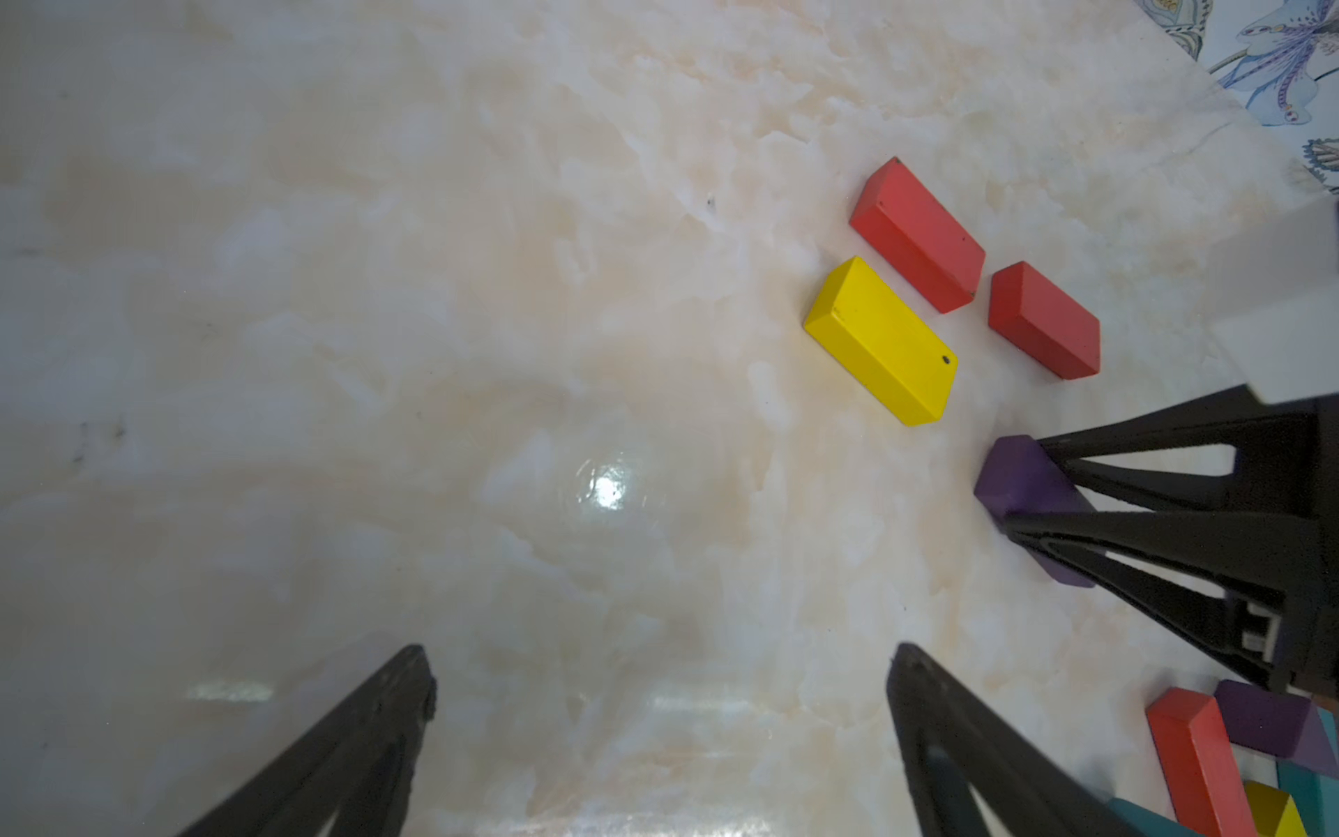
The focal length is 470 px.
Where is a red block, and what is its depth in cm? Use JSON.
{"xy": [904, 222], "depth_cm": 18.9}
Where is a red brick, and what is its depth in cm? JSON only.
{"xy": [1201, 774], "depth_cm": 20.0}
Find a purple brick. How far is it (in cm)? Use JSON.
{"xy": [1020, 483], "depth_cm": 18.7}
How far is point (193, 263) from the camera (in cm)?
10.8
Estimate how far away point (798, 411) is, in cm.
16.9
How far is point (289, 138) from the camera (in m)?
0.120
